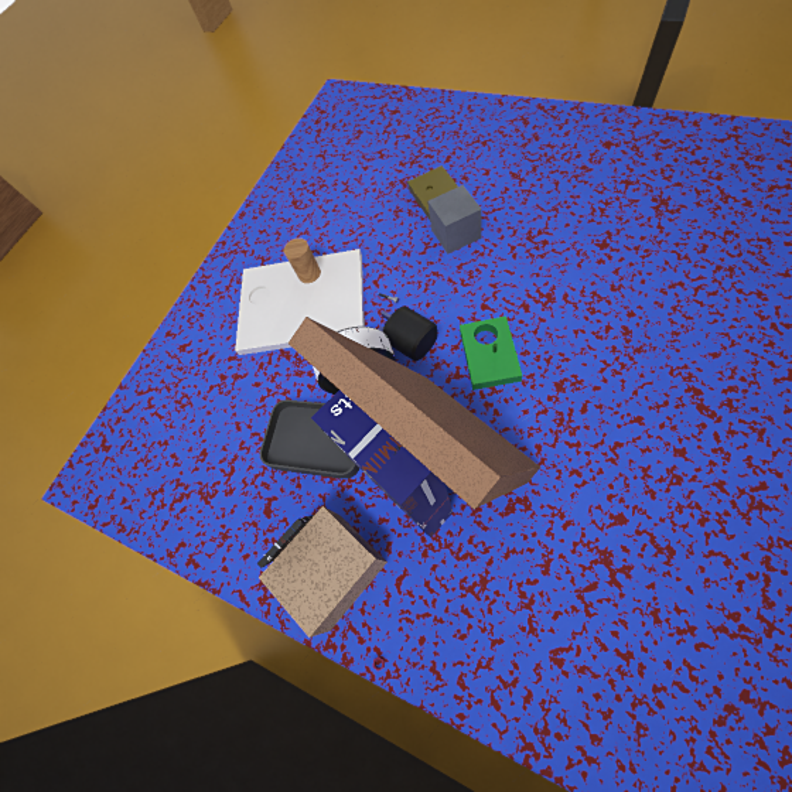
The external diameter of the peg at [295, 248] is 3.1 centimeters.
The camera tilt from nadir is 26 degrees.
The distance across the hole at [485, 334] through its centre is 2.6 centimeters.
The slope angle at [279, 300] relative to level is 0 degrees.
